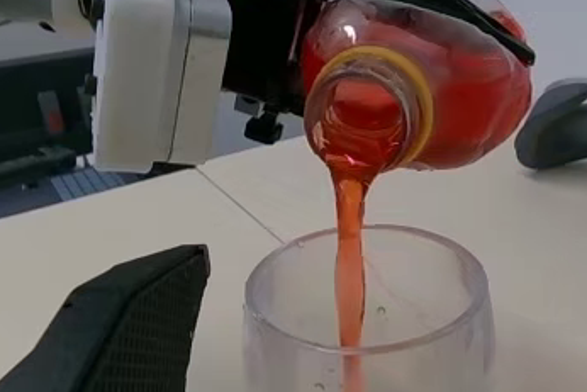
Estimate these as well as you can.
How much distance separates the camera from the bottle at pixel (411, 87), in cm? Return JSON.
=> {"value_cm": 17.6}
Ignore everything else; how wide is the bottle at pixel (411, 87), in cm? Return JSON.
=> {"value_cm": 4.7}
